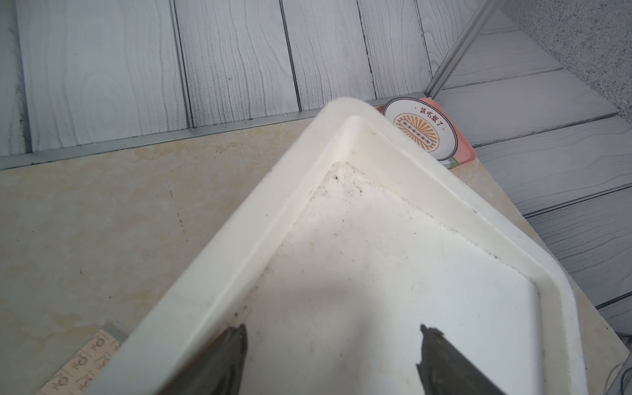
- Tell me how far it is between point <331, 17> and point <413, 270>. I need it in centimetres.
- roughly 44.4cm
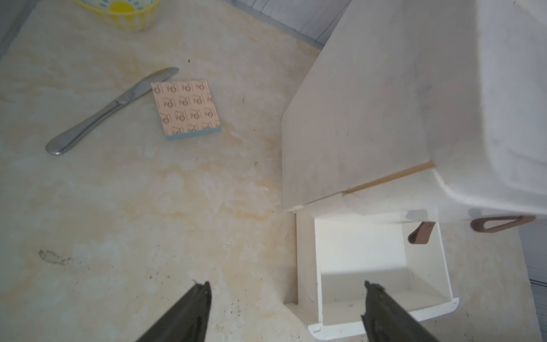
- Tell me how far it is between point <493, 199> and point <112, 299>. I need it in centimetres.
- roughly 34.2cm
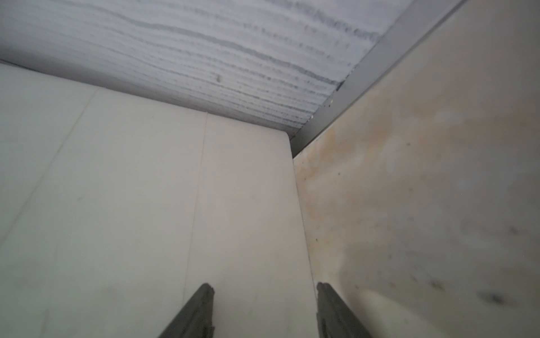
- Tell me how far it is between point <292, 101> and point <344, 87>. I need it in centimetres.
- roughly 3.9cm
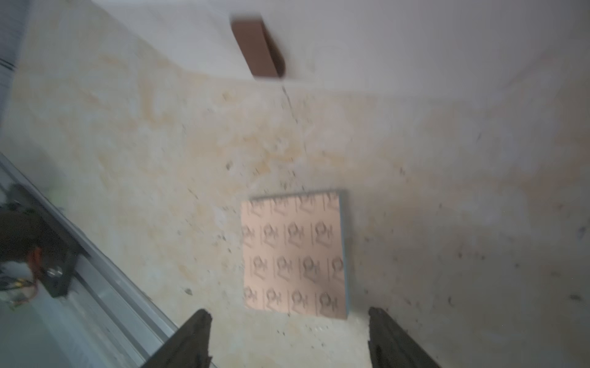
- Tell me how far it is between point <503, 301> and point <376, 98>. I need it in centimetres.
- roughly 13.2cm
